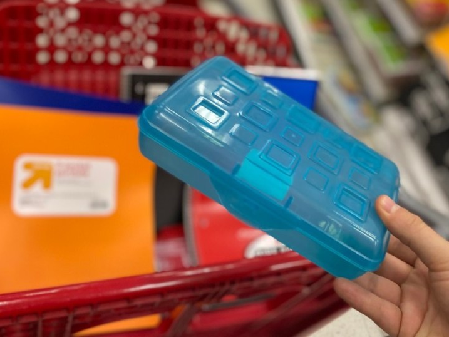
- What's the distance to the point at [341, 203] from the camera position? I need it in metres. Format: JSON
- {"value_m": 0.487}
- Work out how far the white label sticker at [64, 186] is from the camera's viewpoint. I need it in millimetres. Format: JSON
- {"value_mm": 712}
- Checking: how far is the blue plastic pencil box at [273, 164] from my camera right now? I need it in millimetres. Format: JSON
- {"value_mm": 477}
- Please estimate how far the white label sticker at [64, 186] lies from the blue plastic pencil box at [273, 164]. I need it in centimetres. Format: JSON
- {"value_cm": 32.1}
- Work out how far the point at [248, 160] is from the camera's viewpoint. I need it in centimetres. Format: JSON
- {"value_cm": 46.9}
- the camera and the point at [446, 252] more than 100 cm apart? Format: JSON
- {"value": false}
